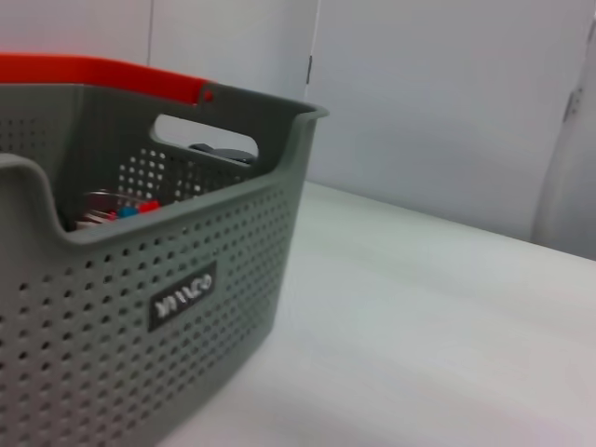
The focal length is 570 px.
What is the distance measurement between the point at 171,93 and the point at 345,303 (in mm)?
253

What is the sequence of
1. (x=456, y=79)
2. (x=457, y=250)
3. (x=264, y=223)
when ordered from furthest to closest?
(x=456, y=79)
(x=457, y=250)
(x=264, y=223)

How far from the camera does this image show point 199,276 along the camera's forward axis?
12.52 inches

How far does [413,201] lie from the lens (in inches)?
36.26

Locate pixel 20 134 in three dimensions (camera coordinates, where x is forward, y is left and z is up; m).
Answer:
(0.475, 0.225, 0.077)

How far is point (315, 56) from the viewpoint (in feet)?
3.019

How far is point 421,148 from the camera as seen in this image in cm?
89.4

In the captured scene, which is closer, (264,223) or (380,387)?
(264,223)

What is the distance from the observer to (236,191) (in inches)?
12.49

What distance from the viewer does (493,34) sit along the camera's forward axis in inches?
32.11

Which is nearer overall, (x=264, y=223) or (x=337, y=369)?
(x=264, y=223)

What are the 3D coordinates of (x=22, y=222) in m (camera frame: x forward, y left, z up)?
(0.203, 0.095, 0.002)

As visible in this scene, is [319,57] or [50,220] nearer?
[50,220]

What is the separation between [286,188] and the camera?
395mm

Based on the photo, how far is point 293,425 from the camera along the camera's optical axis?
1.235ft

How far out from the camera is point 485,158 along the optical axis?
2.831ft

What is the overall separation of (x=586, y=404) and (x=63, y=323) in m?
0.401

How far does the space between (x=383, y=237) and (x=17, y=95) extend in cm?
46.1

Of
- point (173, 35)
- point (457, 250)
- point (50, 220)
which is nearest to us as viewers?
point (50, 220)

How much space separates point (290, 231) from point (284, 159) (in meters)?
0.071

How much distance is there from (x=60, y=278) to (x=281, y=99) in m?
0.270

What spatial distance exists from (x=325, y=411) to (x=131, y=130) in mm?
302

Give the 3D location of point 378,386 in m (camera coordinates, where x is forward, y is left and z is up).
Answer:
(0.431, -0.065, -0.121)
